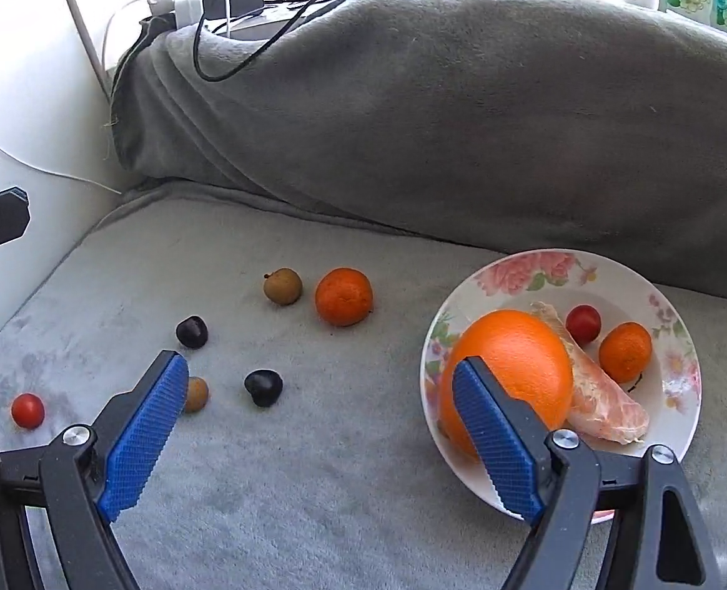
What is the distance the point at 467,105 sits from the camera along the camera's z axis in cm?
21.1

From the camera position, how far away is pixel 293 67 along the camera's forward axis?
0.744 ft

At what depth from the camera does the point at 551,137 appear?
210mm

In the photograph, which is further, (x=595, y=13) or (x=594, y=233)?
(x=594, y=233)

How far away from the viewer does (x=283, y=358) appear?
0.260 m

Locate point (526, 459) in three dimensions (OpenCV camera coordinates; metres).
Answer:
(0.036, 0.036, 0.073)

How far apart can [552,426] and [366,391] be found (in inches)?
4.77

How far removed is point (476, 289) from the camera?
24.1 cm

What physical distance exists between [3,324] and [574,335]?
589 mm

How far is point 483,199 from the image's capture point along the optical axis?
0.270 m

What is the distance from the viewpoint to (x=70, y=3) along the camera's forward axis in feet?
0.888

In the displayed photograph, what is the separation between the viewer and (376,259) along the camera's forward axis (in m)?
0.311

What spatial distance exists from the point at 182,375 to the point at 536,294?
220 millimetres

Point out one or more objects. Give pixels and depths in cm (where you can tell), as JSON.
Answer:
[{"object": "grey plush blanket", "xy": [316, 515], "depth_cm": 18.5}, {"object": "red cherry tomato", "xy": [28, 411], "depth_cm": 21.8}, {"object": "small orange mandarin", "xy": [344, 295], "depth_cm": 25.4}, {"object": "floral white ceramic plate", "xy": [680, 335]}]

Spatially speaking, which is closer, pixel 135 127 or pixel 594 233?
pixel 594 233

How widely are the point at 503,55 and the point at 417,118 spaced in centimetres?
7.2

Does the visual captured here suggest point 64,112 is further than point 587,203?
Yes

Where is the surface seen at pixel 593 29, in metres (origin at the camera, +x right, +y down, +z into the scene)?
(0.136, -0.141, 0.148)
